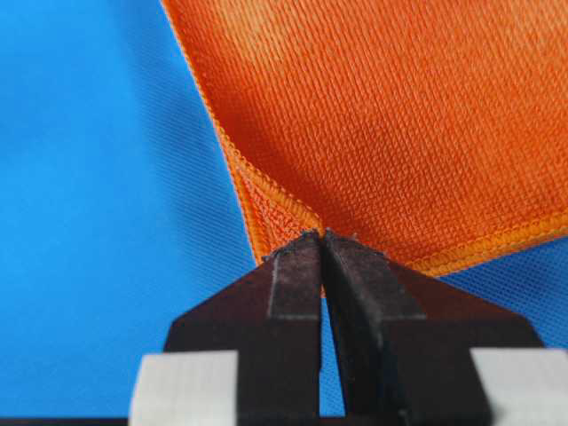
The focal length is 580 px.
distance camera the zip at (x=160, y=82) Not in view.
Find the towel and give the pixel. (x=399, y=116)
